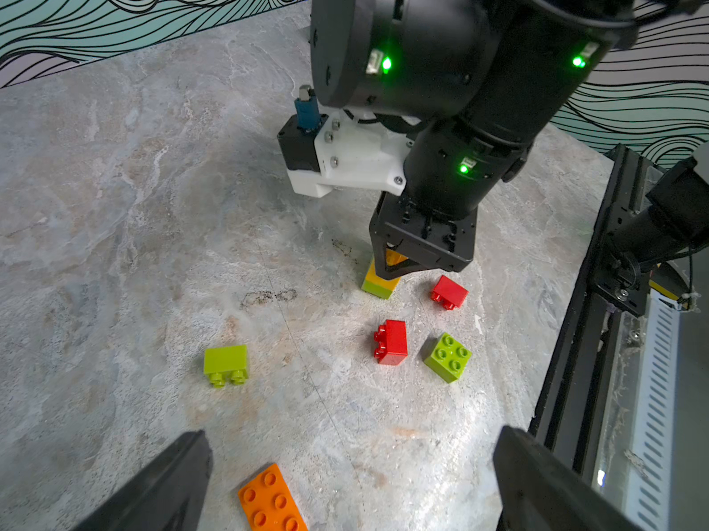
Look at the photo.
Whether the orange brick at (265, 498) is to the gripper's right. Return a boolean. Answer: False
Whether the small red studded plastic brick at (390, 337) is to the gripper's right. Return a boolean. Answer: True
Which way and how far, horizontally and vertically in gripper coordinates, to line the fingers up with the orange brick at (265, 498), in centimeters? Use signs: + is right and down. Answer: -6.2, 14.8
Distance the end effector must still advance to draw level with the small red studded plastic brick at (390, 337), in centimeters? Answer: 16.0
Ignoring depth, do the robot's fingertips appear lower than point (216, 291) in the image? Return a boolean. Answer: True
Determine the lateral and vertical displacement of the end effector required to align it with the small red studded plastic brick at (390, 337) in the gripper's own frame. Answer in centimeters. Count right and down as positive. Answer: 3.7, 8.8
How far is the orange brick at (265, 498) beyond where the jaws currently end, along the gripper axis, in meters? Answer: 0.063
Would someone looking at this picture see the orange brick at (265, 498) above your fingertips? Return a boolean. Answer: False
